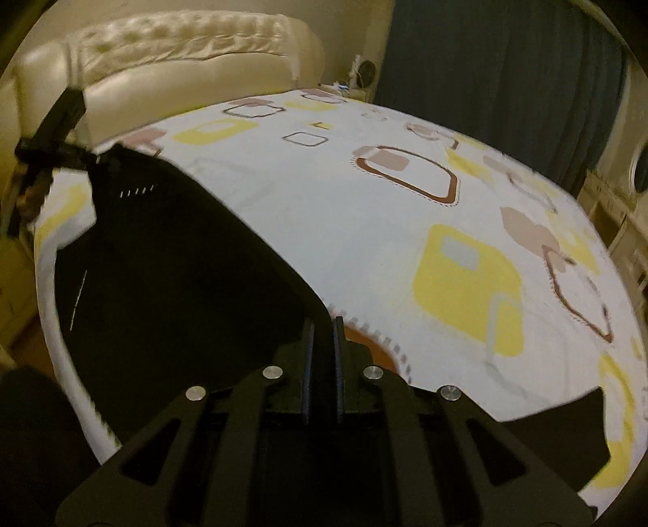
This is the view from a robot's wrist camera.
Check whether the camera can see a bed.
Yes.
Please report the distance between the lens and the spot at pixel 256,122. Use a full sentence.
From where the picture was taken, the spot at pixel 256,122 is about 71.2 centimeters away.
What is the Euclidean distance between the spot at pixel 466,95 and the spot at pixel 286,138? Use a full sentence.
distance from the spot at pixel 466,95 to the spot at pixel 286,138 is roughly 246.4 centimeters
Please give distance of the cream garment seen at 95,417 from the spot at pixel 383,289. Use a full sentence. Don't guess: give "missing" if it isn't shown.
missing
